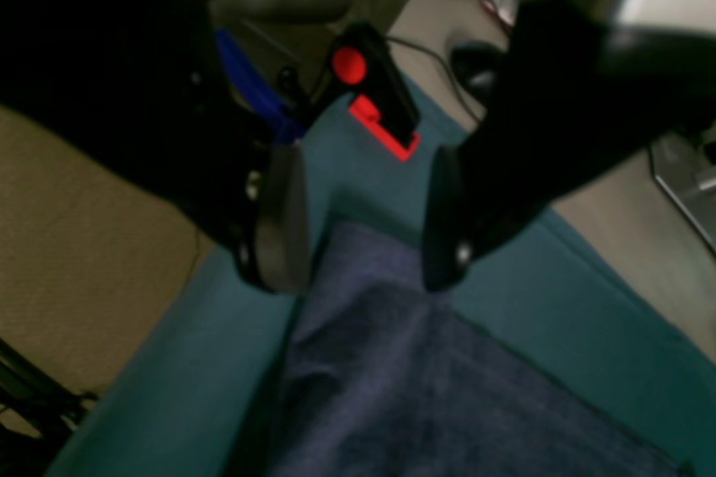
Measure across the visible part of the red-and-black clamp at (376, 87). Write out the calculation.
Actual span ≈ 6.9 cm
Edges: (329, 64), (416, 107)
Apparent span = √((416 − 329)² + (107 − 64)²) = 97 px
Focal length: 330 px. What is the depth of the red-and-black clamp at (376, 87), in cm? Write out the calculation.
Distance from the camera = focal length × actual span ÷ apparent span = 330 × 6.9 ÷ 97 = 23.5 cm
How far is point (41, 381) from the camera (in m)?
0.683
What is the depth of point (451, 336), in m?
0.225
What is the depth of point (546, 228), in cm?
34.2
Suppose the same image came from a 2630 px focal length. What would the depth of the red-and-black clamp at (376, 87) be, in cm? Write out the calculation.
Distance from the camera = focal length × actual span ÷ apparent span = 2630 × 6.9 ÷ 97 = 187.1 cm
